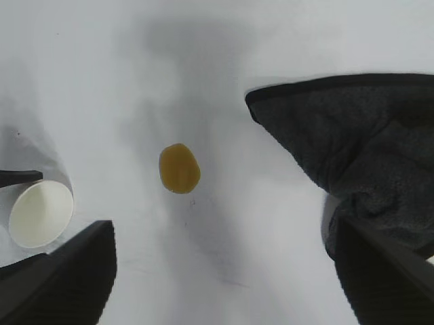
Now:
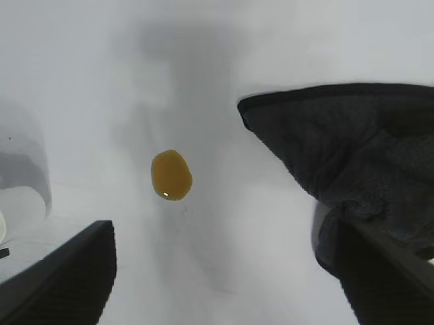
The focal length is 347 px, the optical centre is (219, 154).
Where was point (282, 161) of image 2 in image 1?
[291, 153]
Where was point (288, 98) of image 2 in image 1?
[297, 89]
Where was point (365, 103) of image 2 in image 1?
[376, 93]
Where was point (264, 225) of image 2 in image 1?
[272, 218]
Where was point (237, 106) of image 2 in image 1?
[245, 99]
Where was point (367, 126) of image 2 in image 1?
[377, 117]
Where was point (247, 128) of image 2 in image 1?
[255, 121]
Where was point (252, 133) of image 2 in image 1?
[260, 126]
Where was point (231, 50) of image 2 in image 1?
[238, 41]
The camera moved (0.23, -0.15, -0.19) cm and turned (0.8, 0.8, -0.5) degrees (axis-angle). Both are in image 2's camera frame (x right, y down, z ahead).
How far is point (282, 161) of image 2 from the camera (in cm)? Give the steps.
Match in image 1: (291, 153)
Lens distortion: small
With the camera's turn undone = (291, 153) rotated by (-0.8, -0.8, 0.5) degrees = (286, 158)
Shift in x = 286 - 282 = 4 px, too small to triangulate
Depth ≈ 25.3 cm
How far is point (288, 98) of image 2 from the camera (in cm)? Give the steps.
Match in image 1: (297, 89)
Lens distortion: small
With the camera's turn undone = (297, 89) rotated by (-0.8, -0.8, 0.5) degrees = (292, 95)
Shift in x = 292 - 288 = 4 px, too small to triangulate
Depth ≈ 25.5 cm
